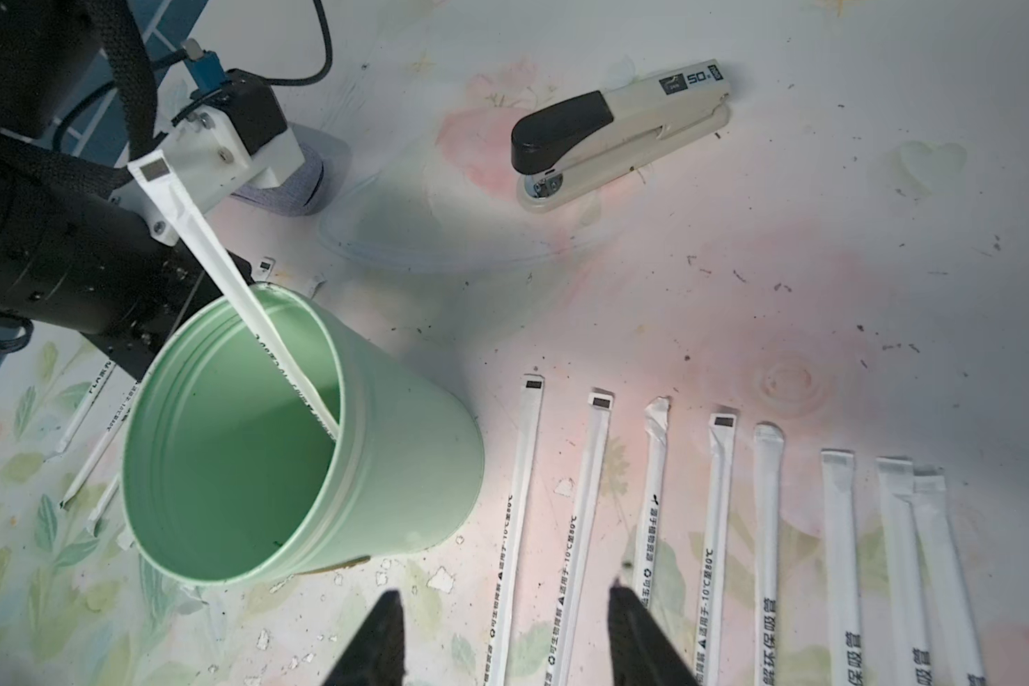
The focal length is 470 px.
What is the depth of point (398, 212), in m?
0.390
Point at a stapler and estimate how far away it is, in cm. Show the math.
Position in the image: (600, 134)
Opposite edges: (518, 171), (724, 79)
Apparent span = √((724 − 518)² + (171 − 79)²) = 226 px
Actual span ≈ 14.5 cm
Depth = focal length × actual span / apparent span = 470 × 14.5 / 226 = 30.2 cm
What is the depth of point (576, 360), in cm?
31.2
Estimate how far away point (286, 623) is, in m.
0.313
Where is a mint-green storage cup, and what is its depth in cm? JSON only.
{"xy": [405, 461], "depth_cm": 21.0}
